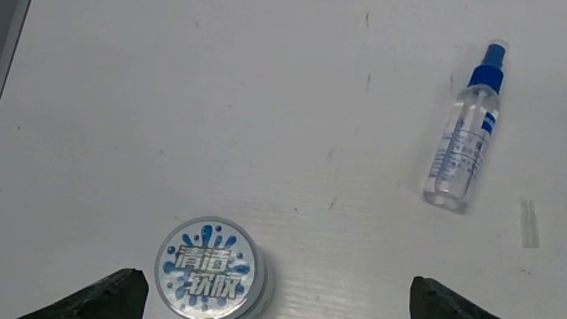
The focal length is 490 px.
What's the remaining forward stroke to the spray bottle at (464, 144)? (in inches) 7.0 in more.
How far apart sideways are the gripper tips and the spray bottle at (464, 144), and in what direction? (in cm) From here, 12.1 cm to the right.
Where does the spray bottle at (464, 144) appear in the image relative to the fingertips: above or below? The spray bottle at (464, 144) appears above the fingertips in the image.
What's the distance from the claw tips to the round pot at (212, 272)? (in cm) About 14.6 cm.
